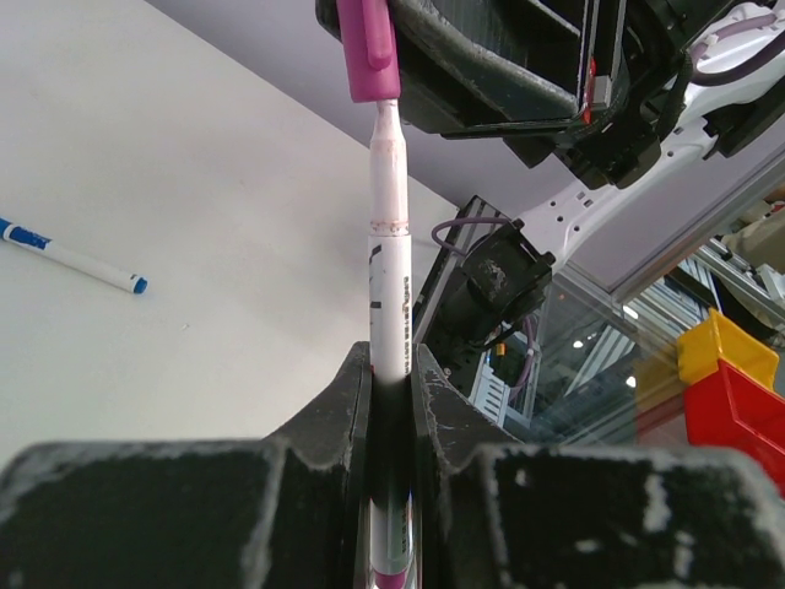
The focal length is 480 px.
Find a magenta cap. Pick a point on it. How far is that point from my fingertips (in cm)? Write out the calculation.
Where the fingertips would meet: at (389, 355), depth: about 14.9 cm
Magenta cap: at (366, 25), depth: about 9.3 cm
Forward = object depth - fingertip depth = 9.3 - 14.9 = -5.6 cm
Right of the fingertips: about -0.4 cm
Down from the fingertips: about -7.2 cm
Distance = sqrt(forward^2 + right^2 + down^2) = sqrt((-5.6)^2 + (-0.4)^2 + (-7.2)^2) = 9.1 cm
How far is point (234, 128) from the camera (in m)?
0.629
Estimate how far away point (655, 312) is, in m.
0.863
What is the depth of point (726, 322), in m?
0.749
